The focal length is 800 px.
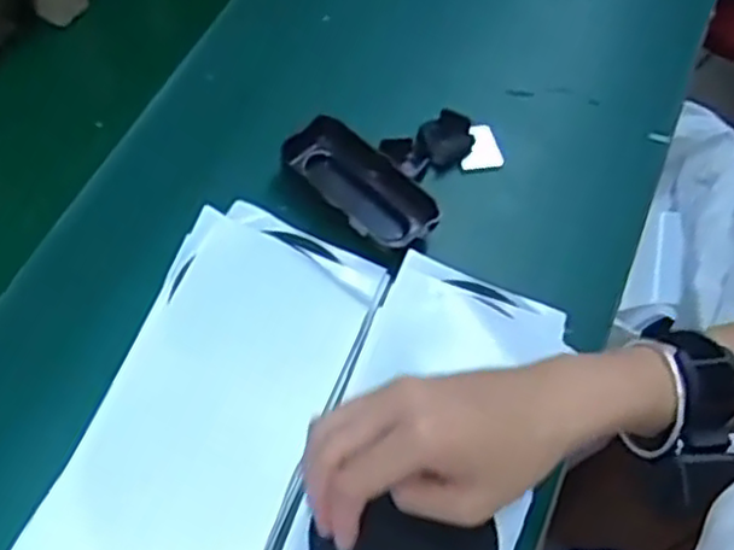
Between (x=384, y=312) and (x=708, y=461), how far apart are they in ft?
0.636

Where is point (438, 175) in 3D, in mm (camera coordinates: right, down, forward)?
(50, -68, 564)

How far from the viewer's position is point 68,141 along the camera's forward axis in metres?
0.623

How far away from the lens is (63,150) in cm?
61.9

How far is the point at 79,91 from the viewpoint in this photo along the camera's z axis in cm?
62.9

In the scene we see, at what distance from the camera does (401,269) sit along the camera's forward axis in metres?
0.493

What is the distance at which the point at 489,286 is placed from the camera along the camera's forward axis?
1.630 feet

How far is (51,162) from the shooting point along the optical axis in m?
0.610

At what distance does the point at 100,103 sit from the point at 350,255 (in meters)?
0.278

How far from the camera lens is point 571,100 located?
1.988 ft

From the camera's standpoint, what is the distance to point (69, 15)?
60.3 cm

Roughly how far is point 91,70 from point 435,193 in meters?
0.289

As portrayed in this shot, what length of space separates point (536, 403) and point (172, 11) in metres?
0.506

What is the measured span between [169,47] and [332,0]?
0.931ft

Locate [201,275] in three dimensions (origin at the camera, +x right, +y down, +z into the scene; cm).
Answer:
(-9.7, 0.1, 46.5)

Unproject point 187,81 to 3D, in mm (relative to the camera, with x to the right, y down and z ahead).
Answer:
(-142, -151, 640)

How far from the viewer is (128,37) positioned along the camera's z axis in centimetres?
67.2

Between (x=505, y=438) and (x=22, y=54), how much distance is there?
1.484 ft
